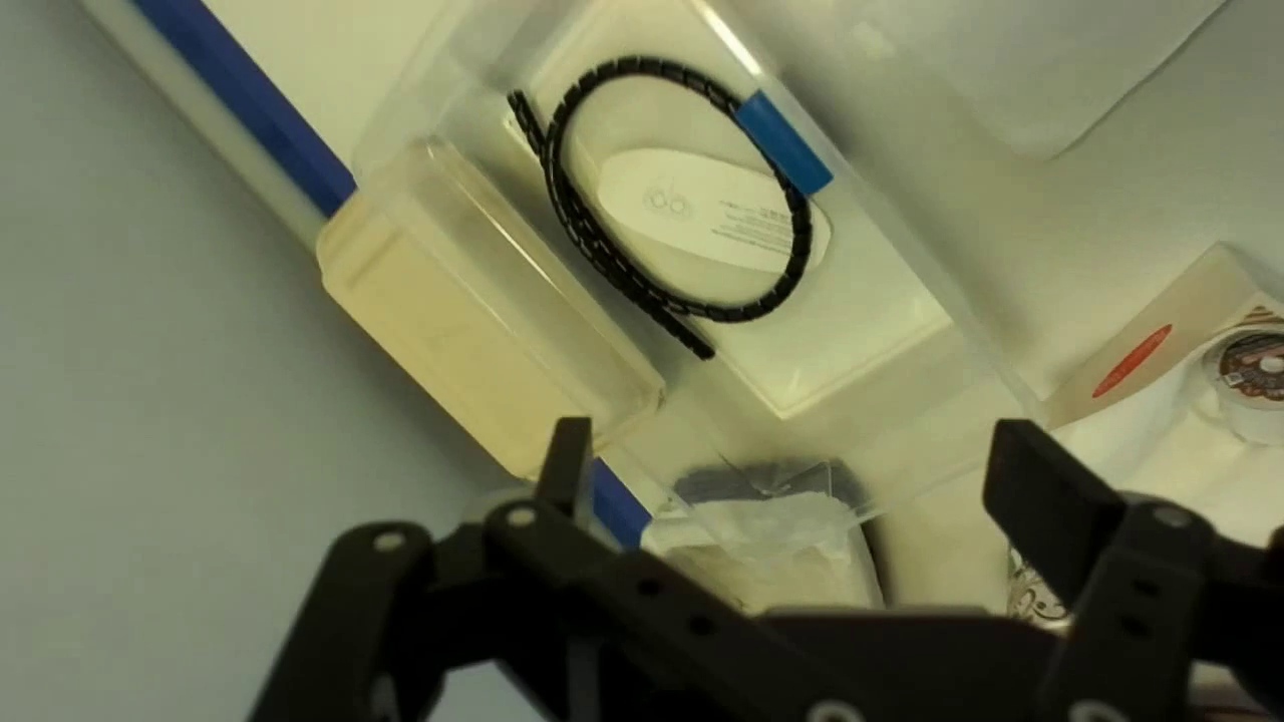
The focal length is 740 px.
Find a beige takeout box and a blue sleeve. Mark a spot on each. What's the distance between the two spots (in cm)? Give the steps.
Beige takeout box: pixel (420, 331), depth ≈ 47.8 cm
Blue sleeve: pixel (782, 142), depth ≈ 39.9 cm
Difference in the image plane ≈ 24.1 cm
Depth difference = 47.8 − 39.9 = 7.9 cm
Straight-line distance = √(difference in the image plane² + depth difference²) = √(24.1² + 7.9²) = 25.4 cm
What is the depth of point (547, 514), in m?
0.117
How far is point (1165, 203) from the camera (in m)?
0.381
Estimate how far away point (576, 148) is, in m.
0.469
